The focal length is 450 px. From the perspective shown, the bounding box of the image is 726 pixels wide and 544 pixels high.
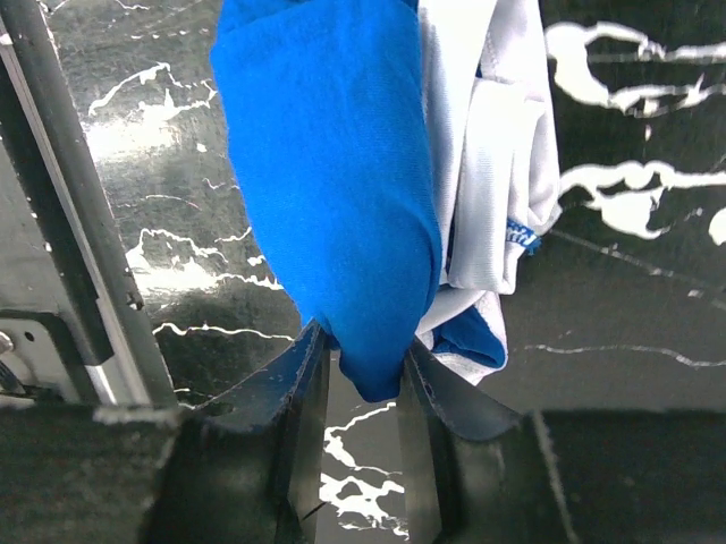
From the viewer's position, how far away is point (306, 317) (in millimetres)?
125

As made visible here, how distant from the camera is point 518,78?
0.393 ft

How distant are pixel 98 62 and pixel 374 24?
12.2 cm

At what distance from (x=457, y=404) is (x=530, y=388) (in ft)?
0.344

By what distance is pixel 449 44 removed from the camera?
0.108 m

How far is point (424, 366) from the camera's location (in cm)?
10.2

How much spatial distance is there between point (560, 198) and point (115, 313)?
227 mm

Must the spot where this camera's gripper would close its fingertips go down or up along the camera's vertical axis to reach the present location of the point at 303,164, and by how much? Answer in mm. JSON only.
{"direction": "up", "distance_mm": 46}

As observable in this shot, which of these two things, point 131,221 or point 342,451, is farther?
point 342,451

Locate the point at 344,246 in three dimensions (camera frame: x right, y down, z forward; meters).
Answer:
(-0.006, -0.007, 0.106)

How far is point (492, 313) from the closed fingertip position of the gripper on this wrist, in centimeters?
4.3

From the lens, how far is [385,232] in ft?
0.345

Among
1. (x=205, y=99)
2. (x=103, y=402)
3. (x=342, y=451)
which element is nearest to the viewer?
(x=205, y=99)

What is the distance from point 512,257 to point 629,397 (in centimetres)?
8.4

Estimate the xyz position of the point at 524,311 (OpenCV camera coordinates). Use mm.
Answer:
(56, 12, 159)

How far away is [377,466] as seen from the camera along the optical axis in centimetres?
21.2

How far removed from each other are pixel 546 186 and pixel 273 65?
0.080 metres

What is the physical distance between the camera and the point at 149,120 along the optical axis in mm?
167

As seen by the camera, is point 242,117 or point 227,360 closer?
point 242,117

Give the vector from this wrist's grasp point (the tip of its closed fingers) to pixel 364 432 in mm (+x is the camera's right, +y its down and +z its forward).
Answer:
(1, 52, 55)

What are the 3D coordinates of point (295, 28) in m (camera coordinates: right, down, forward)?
(-0.017, -0.058, 0.102)

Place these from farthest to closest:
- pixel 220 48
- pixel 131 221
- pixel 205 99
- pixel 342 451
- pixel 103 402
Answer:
pixel 103 402
pixel 342 451
pixel 131 221
pixel 205 99
pixel 220 48

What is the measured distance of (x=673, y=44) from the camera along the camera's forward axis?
0.116m

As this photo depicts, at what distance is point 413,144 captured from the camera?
0.339 feet

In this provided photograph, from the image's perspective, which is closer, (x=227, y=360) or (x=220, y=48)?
(x=220, y=48)

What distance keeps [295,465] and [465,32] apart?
103mm

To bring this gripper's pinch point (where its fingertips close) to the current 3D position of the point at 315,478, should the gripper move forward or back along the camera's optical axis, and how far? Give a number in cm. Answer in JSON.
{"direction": "back", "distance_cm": 4.1}
